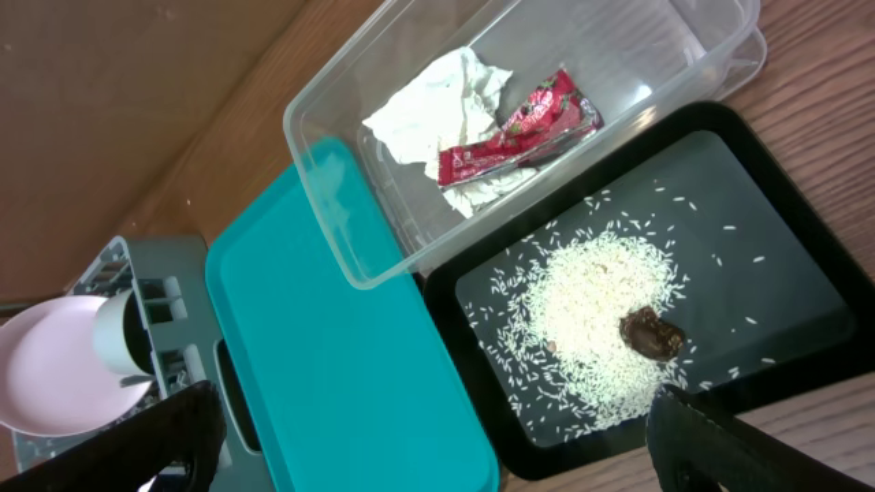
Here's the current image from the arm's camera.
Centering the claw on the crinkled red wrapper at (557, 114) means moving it 9.6 cm to the right and 1.9 cm up.
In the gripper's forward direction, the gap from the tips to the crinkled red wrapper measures 29.1 cm.
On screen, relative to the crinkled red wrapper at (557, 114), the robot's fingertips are lower.
